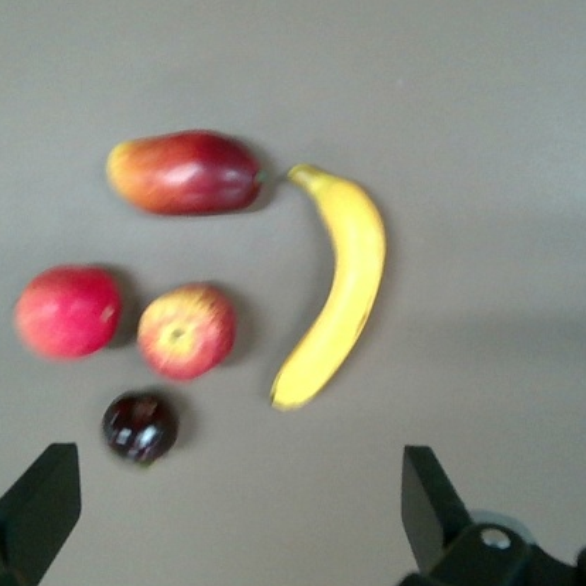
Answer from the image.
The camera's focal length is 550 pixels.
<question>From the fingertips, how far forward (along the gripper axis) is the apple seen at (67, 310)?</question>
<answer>25.1 cm more.</answer>
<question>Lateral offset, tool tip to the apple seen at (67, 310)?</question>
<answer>14.7 cm left, approximately.</answer>
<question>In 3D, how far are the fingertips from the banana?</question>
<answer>Roughly 26.4 cm.</answer>
